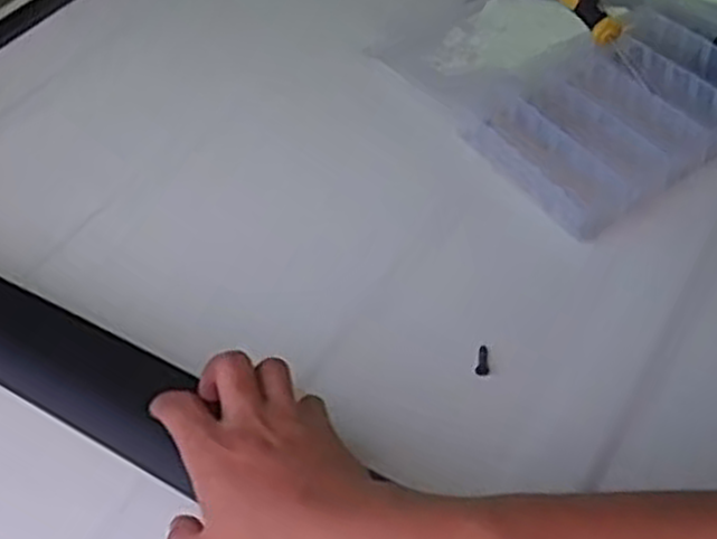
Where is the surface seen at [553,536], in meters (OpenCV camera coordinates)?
(0.093, 0.128, 0.414)

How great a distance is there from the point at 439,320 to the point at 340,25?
1.142 ft

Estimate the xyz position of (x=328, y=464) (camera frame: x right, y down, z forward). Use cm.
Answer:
(-1.5, 10.4, 47.7)

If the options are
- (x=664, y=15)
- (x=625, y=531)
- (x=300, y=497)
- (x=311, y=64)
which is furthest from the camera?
(x=311, y=64)

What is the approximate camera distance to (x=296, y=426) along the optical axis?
1.611 feet

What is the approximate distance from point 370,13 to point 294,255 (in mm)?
285

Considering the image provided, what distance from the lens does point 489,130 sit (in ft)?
2.36

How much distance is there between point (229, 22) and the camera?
1048 millimetres

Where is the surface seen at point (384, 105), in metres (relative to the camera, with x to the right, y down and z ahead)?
(0.025, -0.160, 0.844)

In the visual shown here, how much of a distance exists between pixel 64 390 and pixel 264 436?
18.1 cm

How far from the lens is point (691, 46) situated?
73.8cm

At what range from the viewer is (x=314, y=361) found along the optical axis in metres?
0.91

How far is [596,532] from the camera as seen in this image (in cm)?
40.9

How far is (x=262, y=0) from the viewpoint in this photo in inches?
41.29

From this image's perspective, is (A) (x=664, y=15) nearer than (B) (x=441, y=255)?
Yes

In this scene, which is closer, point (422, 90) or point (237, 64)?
point (422, 90)

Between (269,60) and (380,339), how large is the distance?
1.123 feet

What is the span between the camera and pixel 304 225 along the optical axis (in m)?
0.90

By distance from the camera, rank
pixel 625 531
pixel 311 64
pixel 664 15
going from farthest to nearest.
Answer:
pixel 311 64 → pixel 664 15 → pixel 625 531

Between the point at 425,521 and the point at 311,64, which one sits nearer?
the point at 425,521

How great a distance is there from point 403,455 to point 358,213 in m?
0.26

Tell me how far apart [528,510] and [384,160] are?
494mm

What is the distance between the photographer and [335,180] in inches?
34.96
